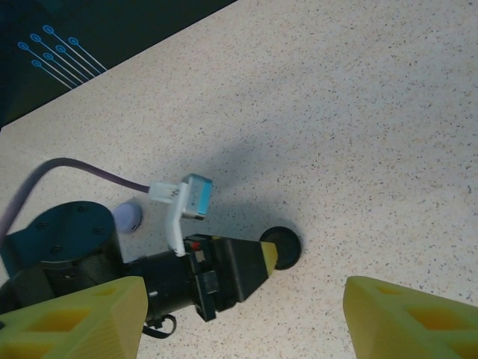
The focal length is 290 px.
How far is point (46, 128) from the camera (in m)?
0.677
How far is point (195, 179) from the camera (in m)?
0.279
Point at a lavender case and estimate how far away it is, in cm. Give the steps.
Position in the image: (128, 217)
Opposite edges: (124, 202), (132, 232)
Size in the image = sqrt((132 - 124)**2 + (232 - 202)**2) = 31 px
Actual size ~ 4.8 cm
Depth = focal length * actual size / size in the image = 290 * 4.8 / 31 = 44.9 cm
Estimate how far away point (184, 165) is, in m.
0.459
